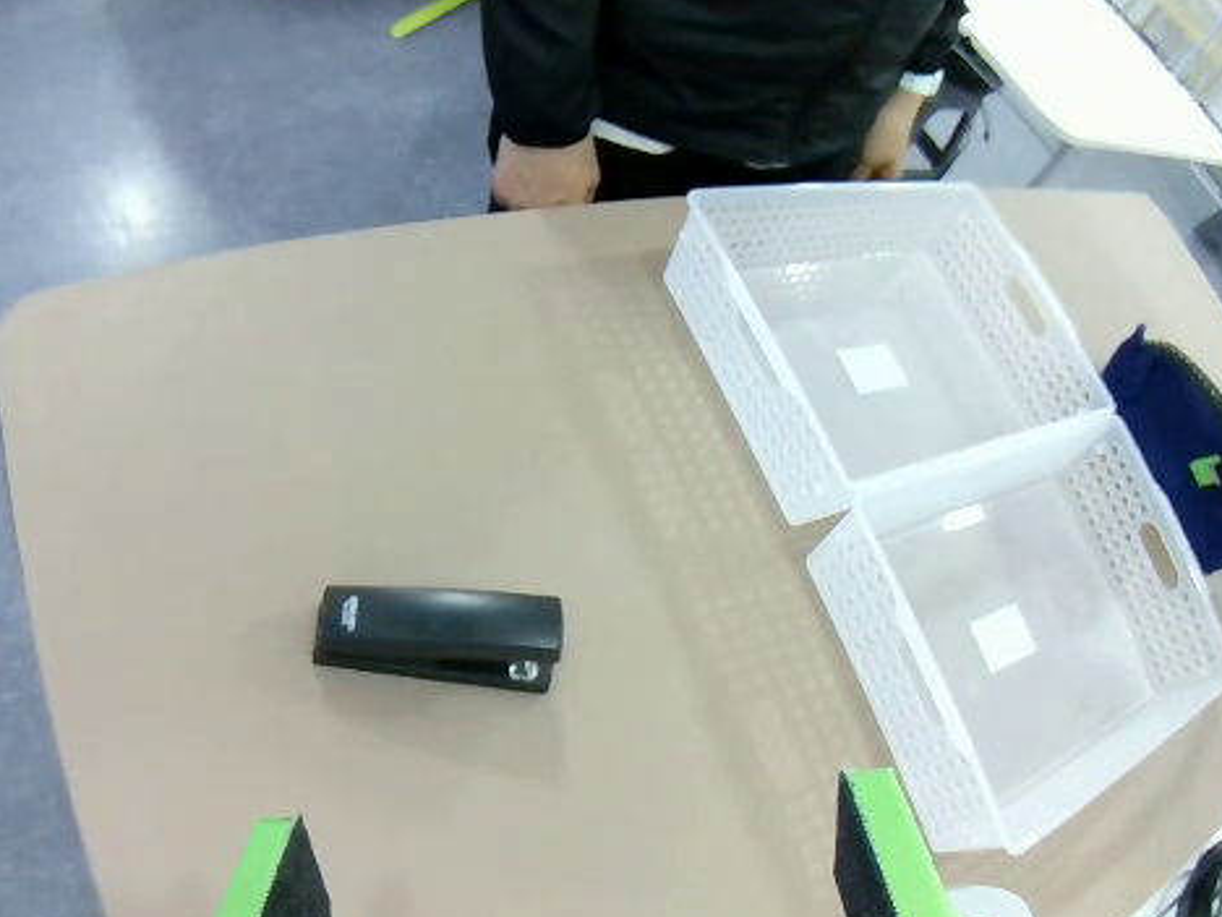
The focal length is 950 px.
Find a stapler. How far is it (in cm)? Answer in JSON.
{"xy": [439, 636], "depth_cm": 42.7}
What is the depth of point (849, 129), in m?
0.770
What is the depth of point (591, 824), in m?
0.458
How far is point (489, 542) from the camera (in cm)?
50.6
